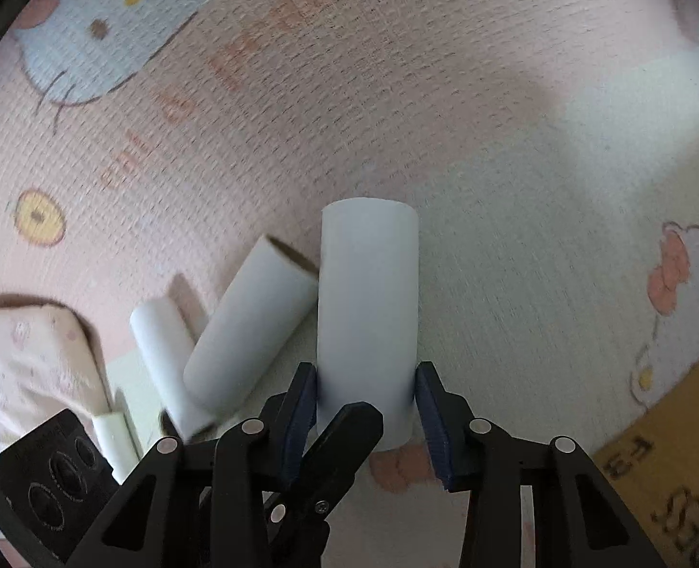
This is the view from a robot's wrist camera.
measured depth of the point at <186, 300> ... 19.8 cm.
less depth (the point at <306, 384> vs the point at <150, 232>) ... The point at <306, 384>.
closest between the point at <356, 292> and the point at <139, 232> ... The point at <356, 292>.
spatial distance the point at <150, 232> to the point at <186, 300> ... 5.8 cm.
